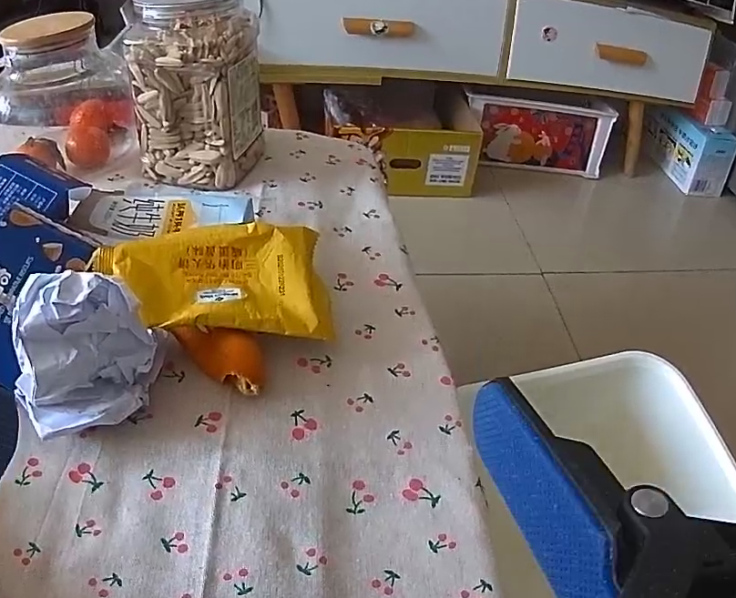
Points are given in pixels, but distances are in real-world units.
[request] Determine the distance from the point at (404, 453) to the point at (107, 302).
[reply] 156mm
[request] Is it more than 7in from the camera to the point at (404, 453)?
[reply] yep
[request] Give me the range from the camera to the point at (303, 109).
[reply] 1002mm
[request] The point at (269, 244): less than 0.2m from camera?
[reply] nope
